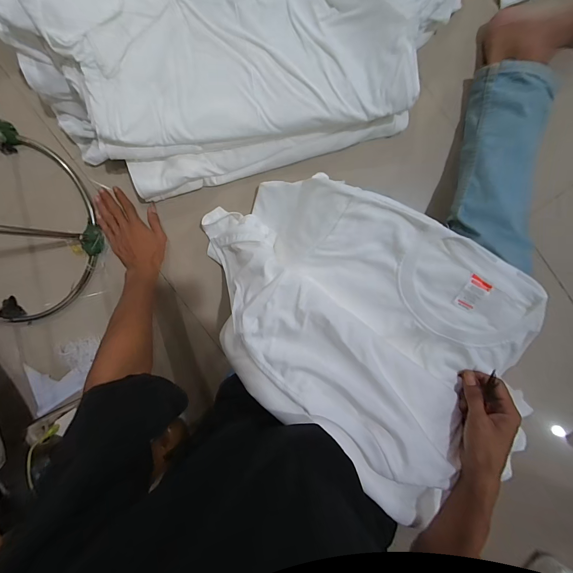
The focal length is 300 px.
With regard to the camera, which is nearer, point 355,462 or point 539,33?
point 355,462

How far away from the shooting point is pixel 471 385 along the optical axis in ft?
1.38

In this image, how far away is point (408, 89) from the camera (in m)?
0.46

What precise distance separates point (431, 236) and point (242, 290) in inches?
11.38

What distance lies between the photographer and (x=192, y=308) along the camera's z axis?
596 mm

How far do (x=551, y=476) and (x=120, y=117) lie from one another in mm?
1046

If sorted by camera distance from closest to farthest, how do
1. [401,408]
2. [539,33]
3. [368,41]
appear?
1. [401,408]
2. [368,41]
3. [539,33]

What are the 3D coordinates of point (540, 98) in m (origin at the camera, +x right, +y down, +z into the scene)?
(0.389, -0.288, 0.465)

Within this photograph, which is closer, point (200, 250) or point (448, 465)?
point (448, 465)

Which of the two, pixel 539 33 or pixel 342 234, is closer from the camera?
pixel 342 234

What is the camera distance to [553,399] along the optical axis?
2.212 feet

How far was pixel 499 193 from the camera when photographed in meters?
0.47

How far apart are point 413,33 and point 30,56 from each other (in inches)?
22.58

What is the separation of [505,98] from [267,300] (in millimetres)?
491

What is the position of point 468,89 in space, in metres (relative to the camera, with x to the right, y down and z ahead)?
(0.322, -0.348, 0.537)

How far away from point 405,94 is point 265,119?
0.22 meters

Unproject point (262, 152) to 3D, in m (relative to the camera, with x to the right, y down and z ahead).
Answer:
(-0.043, -0.237, 0.538)

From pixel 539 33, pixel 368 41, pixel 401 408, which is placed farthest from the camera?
pixel 539 33

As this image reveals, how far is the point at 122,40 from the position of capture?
0.44m

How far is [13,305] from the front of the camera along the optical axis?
1.993 feet

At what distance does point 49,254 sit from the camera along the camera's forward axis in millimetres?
588

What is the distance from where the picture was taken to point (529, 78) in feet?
1.54

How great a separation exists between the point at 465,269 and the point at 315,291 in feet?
0.68
